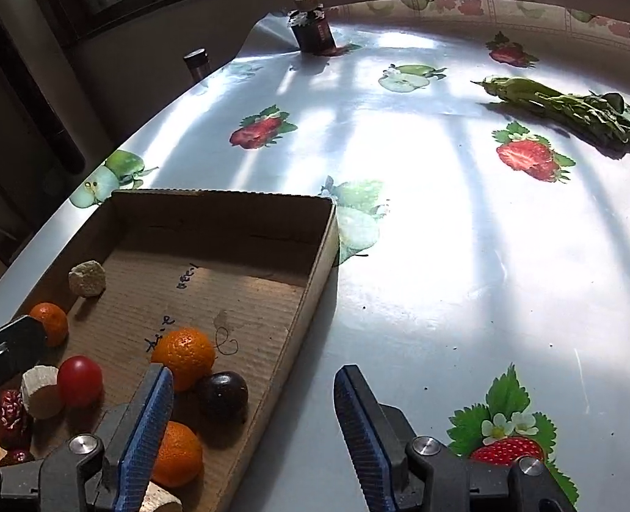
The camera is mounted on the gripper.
Looking at this photo, would you say point (467, 451) is nearer to the camera than point (282, 305)? Answer: Yep
how far is it point (447, 93) to point (282, 305)
In centimetres, please. Answer: 29.9
What's the distance from my viewpoint to point (200, 362), in centimetres? Answer: 17.3
How far from the camera would you say point (447, 93) is, in centimetres? Answer: 36.2
How much further away from here is point (68, 171) than point (221, 36), in centimetres? Answer: 36.3
Find the depth of point (538, 245). In centimetres, please. Answer: 21.3
